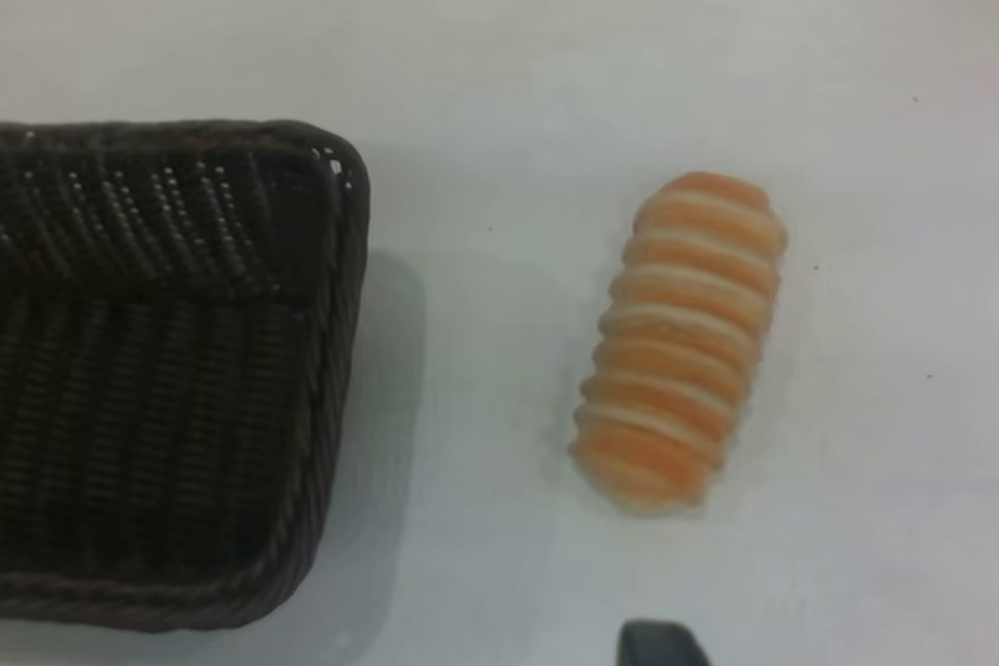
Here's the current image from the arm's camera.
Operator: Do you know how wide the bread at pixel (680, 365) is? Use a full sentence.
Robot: Edge to edge, the bread at pixel (680, 365) spans 6.2 cm.
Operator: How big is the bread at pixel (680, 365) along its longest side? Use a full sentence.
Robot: The estimated length of the bread at pixel (680, 365) is 14.4 cm.
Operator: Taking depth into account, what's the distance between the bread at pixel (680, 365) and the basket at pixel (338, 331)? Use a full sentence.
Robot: From the bread at pixel (680, 365) to the basket at pixel (338, 331) it is 12.9 cm.
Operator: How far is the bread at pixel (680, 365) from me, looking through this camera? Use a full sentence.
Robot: The range from the camera to the bread at pixel (680, 365) is 40.9 cm.
